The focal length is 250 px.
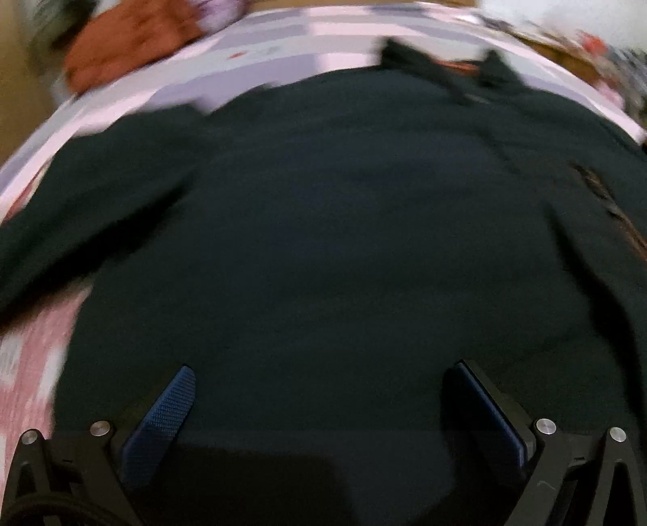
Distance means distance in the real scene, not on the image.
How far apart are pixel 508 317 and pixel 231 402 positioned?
13.0 centimetres

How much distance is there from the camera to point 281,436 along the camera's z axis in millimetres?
80

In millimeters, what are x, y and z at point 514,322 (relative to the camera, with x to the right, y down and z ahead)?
(94, 24, 97)

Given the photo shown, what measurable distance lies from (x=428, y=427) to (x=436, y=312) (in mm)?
49

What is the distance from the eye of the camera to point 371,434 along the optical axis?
0.078m

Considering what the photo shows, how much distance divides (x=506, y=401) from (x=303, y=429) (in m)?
0.072

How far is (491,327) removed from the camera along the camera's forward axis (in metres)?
0.097

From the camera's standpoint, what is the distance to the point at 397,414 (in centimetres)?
8.2

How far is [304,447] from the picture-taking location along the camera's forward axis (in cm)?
7.7

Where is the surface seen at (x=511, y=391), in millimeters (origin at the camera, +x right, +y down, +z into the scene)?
(82, 51, 79)

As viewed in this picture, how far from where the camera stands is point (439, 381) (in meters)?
0.087

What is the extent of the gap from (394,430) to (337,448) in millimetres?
21

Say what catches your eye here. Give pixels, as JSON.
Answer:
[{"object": "dark garment", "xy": [323, 242]}, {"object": "bed", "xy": [282, 53]}]

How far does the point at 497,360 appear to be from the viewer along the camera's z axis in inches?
3.46

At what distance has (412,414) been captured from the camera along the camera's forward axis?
0.265ft
